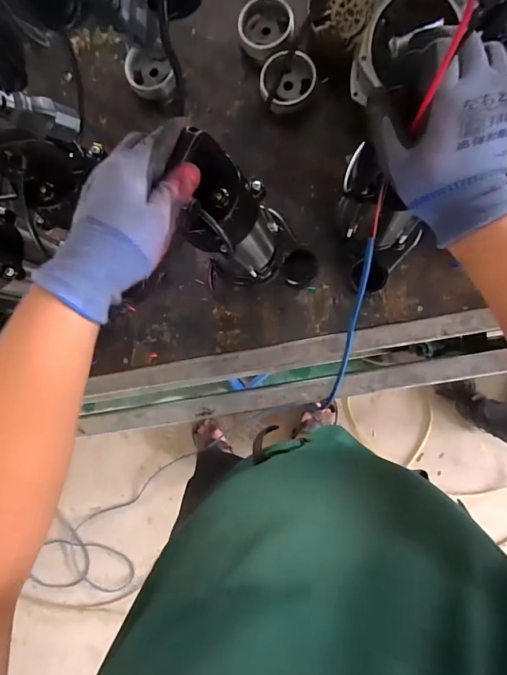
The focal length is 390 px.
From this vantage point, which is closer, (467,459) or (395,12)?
(395,12)

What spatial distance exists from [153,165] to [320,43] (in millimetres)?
461

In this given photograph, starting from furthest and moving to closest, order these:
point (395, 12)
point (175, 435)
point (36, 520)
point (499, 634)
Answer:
point (175, 435) → point (395, 12) → point (36, 520) → point (499, 634)

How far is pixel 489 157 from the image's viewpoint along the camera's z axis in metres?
0.307

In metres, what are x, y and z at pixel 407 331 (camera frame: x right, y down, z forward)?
(0.235, -0.009, 0.602)

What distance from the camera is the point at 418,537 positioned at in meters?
0.289

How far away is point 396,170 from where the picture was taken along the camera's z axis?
1.076 feet

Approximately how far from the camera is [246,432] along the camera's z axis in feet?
4.667

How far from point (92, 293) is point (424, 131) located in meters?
0.279

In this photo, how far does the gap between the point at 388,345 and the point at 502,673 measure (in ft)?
1.488

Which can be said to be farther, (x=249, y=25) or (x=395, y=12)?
(x=249, y=25)

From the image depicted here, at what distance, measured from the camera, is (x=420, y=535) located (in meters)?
0.291

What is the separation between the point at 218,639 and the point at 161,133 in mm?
360

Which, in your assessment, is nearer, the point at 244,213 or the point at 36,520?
the point at 36,520

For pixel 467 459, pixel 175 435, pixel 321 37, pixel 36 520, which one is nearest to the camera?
pixel 36 520

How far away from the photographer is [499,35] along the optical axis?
1.162 feet

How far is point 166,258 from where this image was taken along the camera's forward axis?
65.6 centimetres

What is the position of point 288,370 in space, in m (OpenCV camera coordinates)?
(0.118, 0.114, 1.321)

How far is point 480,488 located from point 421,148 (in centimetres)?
133.4

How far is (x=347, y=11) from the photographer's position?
587mm

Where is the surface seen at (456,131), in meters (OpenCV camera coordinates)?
(0.150, -0.152, 0.292)

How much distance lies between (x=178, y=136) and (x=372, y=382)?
1.461 ft

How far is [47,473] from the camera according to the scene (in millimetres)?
299
